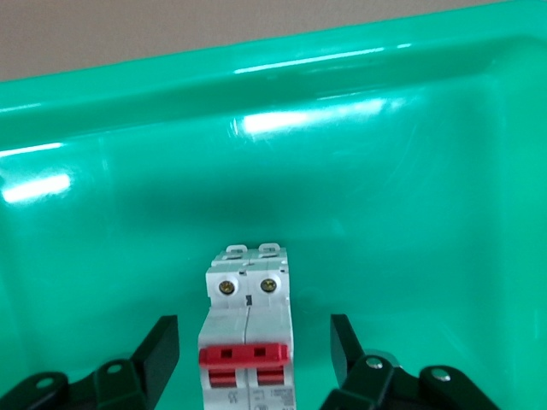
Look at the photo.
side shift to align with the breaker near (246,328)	Left by 0.001 meters.
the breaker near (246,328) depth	0.130 meters.
